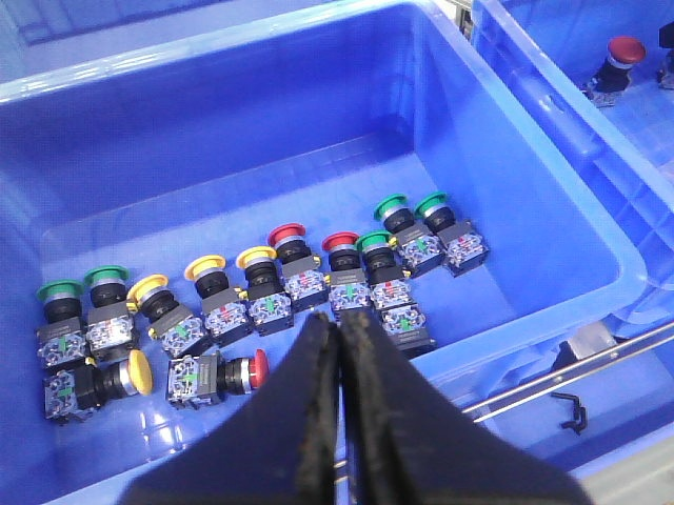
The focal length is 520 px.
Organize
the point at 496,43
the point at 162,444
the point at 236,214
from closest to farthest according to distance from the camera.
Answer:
1. the point at 162,444
2. the point at 496,43
3. the point at 236,214

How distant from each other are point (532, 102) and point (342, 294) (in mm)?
224

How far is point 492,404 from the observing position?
1.363ft

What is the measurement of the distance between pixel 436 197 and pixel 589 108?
0.514 feet

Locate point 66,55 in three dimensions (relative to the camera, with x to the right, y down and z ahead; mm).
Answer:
(-352, -226, 677)

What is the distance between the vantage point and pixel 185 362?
41.8 cm

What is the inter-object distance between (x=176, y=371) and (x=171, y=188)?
8.04 inches

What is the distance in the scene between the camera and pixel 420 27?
463 mm

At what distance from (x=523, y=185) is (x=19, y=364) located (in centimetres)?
40.4

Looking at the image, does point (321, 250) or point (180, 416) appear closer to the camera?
point (180, 416)

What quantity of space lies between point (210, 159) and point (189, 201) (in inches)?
2.01

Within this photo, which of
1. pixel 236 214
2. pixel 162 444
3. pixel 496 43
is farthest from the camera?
pixel 236 214

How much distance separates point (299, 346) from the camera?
100 millimetres

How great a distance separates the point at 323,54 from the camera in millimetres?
470

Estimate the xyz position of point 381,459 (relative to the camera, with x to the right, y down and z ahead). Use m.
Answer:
(0.006, 0.031, 0.069)

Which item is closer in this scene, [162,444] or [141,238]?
[162,444]

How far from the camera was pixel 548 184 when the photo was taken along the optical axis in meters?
0.358

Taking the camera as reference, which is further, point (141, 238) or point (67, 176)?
point (141, 238)

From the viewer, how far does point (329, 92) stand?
0.510 metres

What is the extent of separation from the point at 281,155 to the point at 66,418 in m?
0.313

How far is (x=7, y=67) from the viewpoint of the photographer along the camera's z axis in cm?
60.5

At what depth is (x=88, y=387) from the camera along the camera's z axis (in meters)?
0.406

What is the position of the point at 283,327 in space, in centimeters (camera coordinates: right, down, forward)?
(-4.8, 8.8, 45.8)
